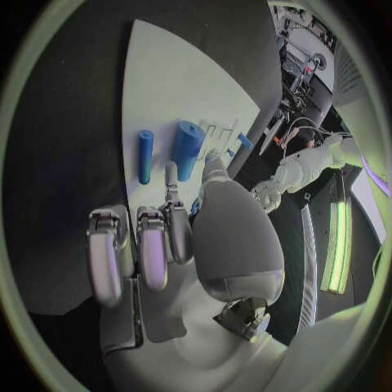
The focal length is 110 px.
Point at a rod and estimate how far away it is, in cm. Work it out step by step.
Pixel: (144, 156)
Opposite edges: (145, 130), (145, 184)
Apparent size = 184 - 130 = 54 px
True size ~ 4.8 cm
Depth = focal length * true size / apparent size = 110 * 4.8 / 54 = 9.8 cm
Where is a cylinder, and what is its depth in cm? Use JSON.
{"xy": [187, 149], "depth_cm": 12.6}
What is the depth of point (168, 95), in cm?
9.0
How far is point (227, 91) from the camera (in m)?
0.14
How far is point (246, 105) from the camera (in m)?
0.21
